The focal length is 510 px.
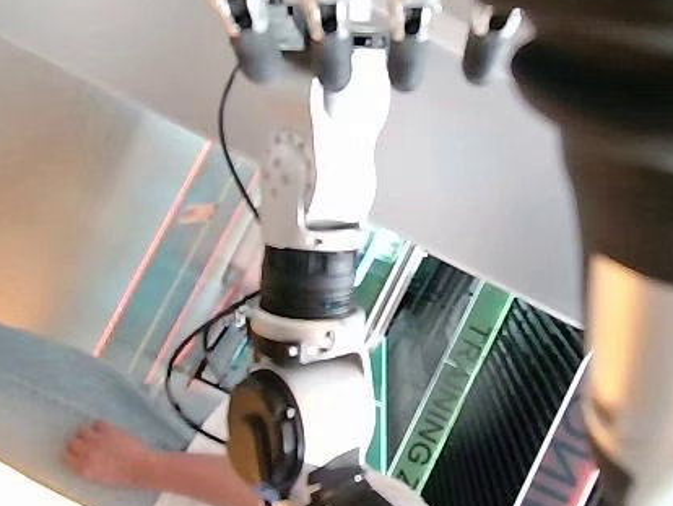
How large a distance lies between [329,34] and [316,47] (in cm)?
1.8

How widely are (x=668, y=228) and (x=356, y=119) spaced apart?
215mm

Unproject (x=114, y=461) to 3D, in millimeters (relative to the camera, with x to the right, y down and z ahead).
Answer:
(-357, 337, 888)

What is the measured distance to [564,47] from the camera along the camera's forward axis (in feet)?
0.206

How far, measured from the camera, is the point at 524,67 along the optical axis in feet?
0.233

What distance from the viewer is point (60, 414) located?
90.6cm

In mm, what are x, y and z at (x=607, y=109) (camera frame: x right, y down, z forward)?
(34, -18, 61)

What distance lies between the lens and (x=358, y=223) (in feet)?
0.968

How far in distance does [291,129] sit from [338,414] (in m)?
0.158

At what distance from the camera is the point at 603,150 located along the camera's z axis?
6.6 cm

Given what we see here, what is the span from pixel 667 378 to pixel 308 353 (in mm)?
221

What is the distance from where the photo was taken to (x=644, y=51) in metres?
0.055

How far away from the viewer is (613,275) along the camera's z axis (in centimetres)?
8.1

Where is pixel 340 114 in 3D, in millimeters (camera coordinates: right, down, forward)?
(2, -72, 263)

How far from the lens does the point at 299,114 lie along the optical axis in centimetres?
26.1

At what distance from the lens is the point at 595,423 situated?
106 millimetres

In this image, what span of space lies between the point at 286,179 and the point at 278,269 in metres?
0.052
